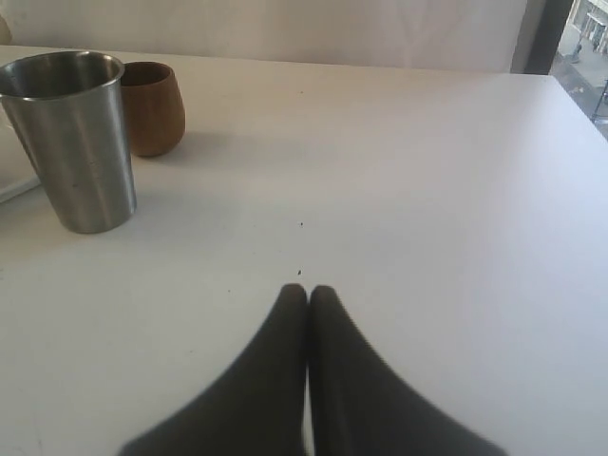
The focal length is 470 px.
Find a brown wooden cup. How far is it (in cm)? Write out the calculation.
Pixel: (155, 114)
Edge pixels: (146, 62), (161, 154)
Size in the image = sqrt((161 - 146)^2 + (154 - 62)^2) = 93 px
Physical size ≈ 9.1 cm
Depth = focal length * physical size / size in the image = 470 * 9.1 / 93 = 46.0 cm
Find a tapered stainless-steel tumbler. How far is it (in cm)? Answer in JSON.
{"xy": [62, 102], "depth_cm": 29.2}
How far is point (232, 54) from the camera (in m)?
0.709
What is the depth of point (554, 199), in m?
0.420
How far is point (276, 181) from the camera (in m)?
0.432
